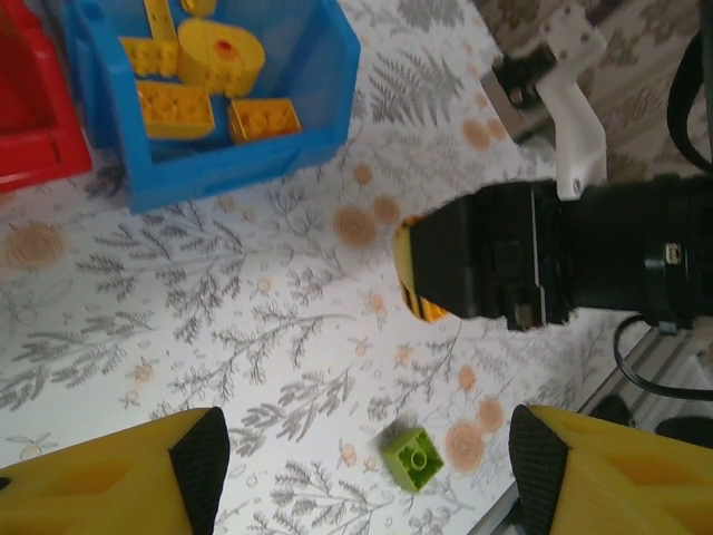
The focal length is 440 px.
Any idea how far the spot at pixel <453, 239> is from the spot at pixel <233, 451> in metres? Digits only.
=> 0.191
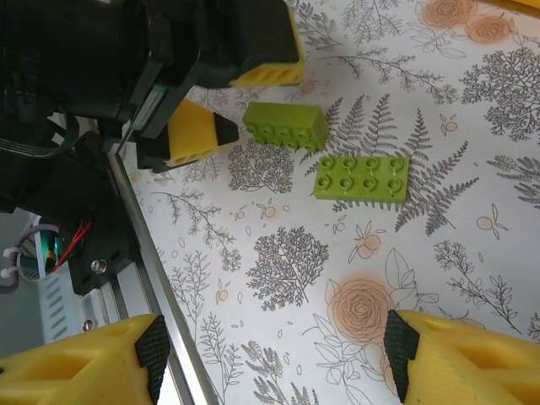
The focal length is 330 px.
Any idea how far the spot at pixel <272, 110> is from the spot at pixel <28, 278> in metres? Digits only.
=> 0.308
